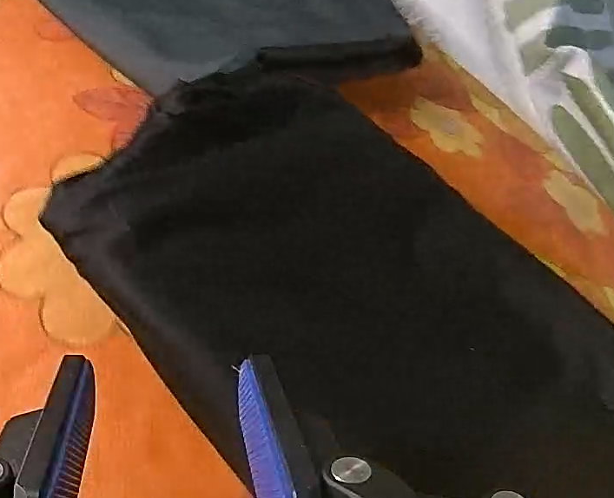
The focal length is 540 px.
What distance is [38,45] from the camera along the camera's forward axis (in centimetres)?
28.9

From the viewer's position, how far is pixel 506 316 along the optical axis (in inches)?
9.27

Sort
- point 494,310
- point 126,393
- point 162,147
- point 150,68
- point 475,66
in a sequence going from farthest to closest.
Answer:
point 475,66
point 150,68
point 494,310
point 162,147
point 126,393

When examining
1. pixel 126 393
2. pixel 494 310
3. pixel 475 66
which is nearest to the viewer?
pixel 126 393

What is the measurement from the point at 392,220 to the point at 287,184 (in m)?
0.052

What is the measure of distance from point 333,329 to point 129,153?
0.104m

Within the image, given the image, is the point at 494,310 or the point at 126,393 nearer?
the point at 126,393

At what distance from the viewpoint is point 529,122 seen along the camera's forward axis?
1.567 ft

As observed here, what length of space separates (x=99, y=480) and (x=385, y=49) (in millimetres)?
320

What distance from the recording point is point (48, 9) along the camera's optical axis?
31.8cm

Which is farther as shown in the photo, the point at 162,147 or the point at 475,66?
the point at 475,66

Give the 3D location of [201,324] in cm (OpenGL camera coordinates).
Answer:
(-3.5, -2.5, -17.4)

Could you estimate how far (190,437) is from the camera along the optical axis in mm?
178

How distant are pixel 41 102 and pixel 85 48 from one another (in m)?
0.066

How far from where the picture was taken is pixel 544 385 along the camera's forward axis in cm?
22.3

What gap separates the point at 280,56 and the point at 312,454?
0.243 m

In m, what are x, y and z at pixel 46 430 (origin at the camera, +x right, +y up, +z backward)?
(-0.044, -0.033, -0.082)

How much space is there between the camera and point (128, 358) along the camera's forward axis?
0.618 ft

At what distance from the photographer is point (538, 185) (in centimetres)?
38.6

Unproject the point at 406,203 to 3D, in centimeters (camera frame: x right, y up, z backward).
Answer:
(4.8, 2.1, -25.2)

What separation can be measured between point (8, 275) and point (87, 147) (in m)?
0.087

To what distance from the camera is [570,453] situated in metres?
0.210

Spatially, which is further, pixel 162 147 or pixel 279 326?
pixel 162 147
